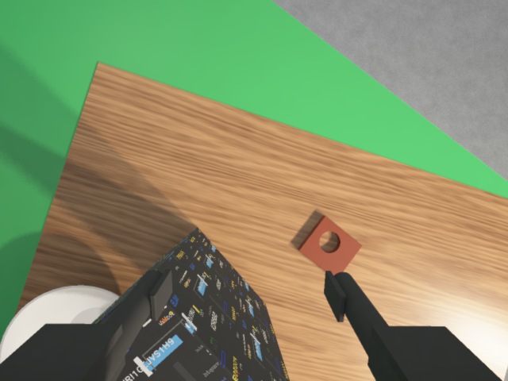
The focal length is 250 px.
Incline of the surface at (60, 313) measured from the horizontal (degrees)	39
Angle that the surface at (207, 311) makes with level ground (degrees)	90
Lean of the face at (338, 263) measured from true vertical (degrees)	90
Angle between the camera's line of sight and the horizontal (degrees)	85
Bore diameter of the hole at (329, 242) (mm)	27
